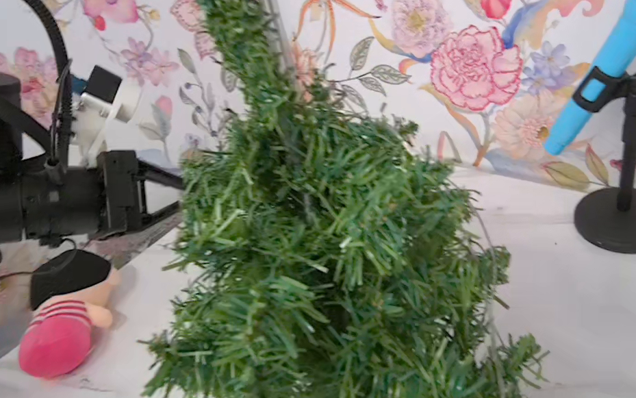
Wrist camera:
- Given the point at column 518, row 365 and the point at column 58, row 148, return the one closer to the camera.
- The point at column 518, row 365
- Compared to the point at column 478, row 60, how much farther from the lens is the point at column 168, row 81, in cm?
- 18.2 cm
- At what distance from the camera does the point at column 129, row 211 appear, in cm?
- 40.9 cm
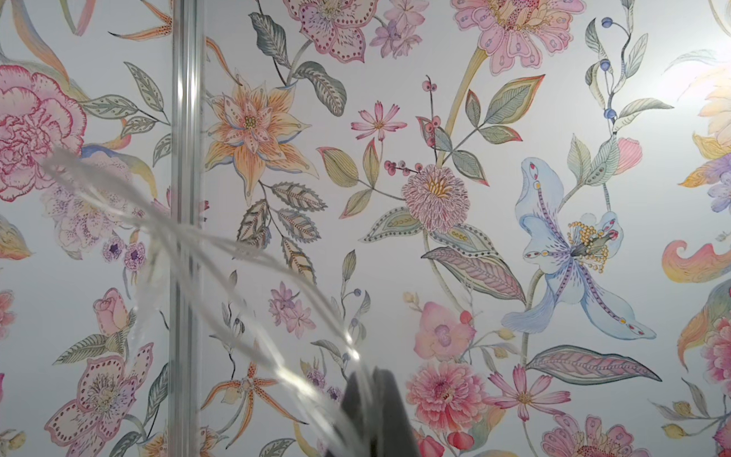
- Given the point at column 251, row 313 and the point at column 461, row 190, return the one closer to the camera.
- The point at column 461, row 190
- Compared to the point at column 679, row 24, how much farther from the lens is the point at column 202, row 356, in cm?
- 31.0 cm
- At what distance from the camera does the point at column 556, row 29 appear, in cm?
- 47.8 cm
